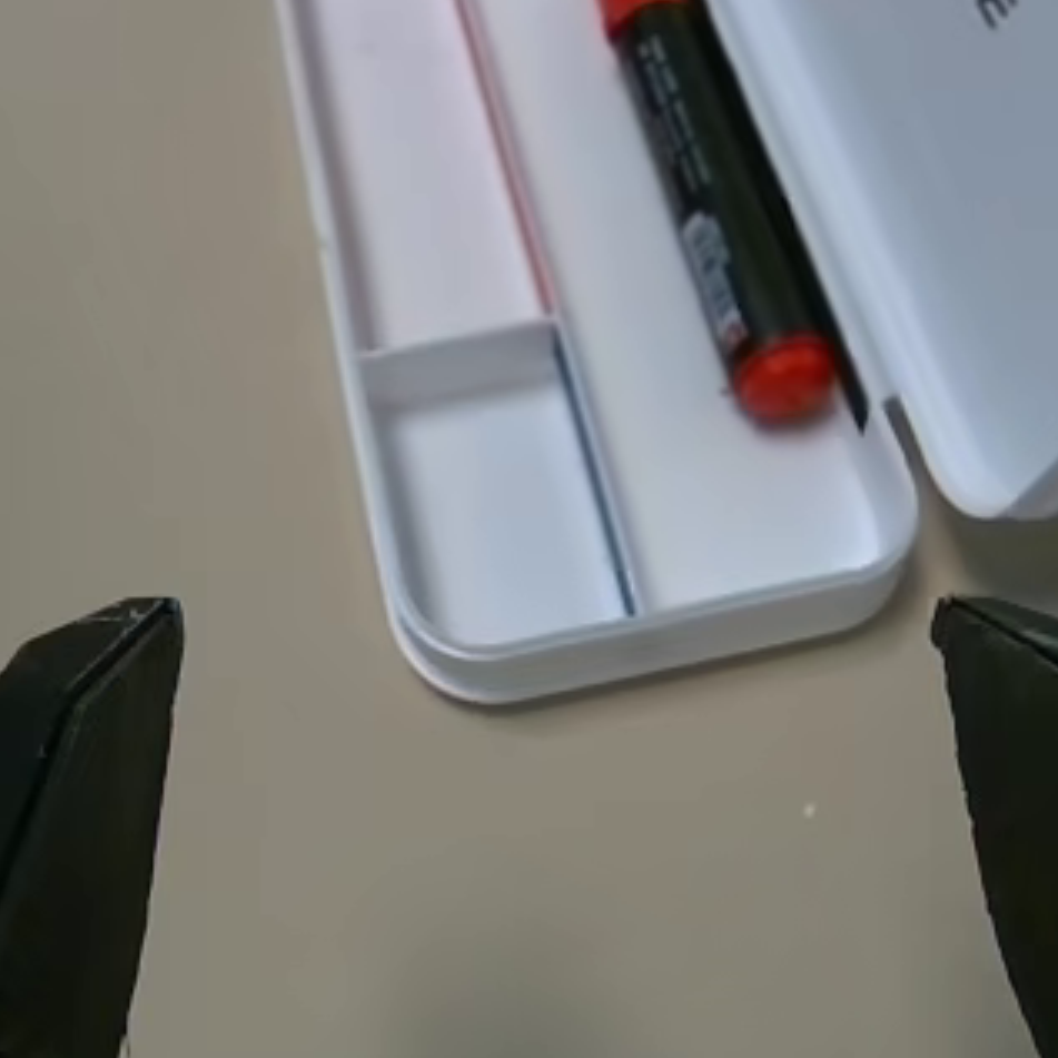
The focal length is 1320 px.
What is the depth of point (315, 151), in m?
0.267
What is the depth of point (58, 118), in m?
0.305
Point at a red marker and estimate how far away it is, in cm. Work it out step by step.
Position in the image: (765, 312)
Edge pixels: (665, 186), (759, 152)
Size in the image = sqrt((759 - 665)^2 + (186 - 152)^2) = 100 px
True size: about 1.8 cm
Distance = focal length * true size / size in the image = 1320 * 1.8 / 100 = 23.8 cm
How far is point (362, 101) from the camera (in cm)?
28.9
